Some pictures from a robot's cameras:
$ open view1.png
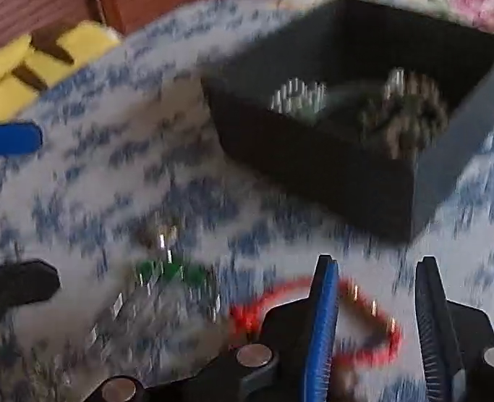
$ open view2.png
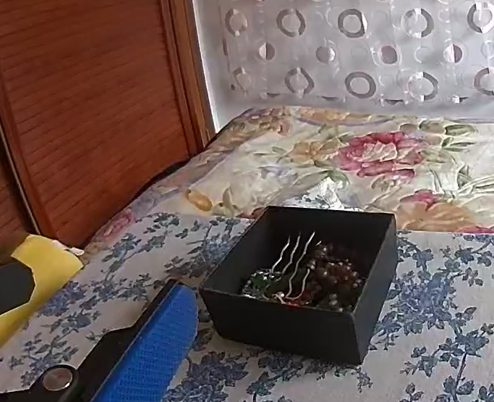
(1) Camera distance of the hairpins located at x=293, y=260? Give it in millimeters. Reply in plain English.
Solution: Maybe 414 mm.
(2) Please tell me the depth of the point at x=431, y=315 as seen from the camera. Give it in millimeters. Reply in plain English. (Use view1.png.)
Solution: Close to 89 mm.
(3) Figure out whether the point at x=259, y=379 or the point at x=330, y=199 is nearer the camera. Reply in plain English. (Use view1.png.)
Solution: Going with the point at x=259, y=379.
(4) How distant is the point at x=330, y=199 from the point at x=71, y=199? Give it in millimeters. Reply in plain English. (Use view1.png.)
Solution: The distance is about 168 mm.
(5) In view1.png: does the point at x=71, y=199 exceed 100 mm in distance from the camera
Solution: yes
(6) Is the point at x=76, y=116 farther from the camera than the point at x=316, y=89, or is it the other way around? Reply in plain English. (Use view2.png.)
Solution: That's the point at x=316, y=89.
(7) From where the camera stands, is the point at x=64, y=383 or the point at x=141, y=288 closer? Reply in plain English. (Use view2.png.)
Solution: The point at x=64, y=383 sits closer.
